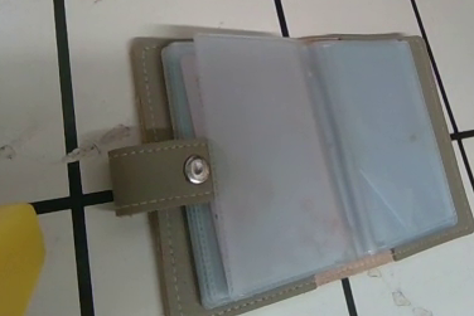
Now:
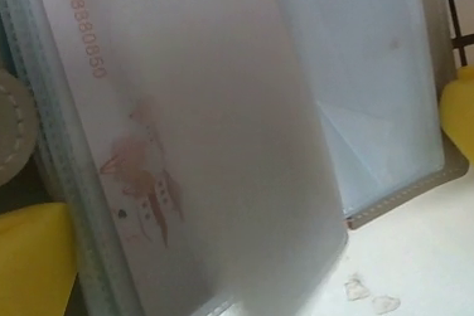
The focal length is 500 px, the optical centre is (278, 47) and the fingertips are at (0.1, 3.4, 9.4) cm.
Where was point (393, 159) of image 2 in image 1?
[417, 215]
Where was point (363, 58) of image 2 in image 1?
[392, 146]
